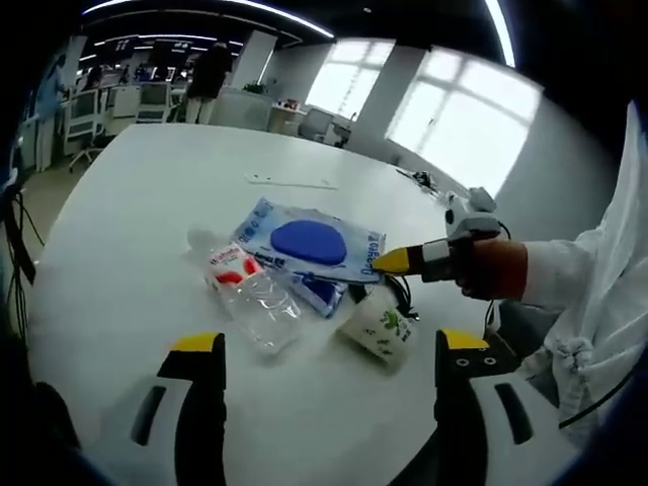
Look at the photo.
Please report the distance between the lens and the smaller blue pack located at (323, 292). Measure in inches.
10.7 in
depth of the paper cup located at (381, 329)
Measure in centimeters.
20.9 cm
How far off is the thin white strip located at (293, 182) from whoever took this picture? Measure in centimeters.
55.1 cm
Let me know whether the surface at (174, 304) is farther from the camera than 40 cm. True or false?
False
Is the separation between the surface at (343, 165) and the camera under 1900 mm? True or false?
True
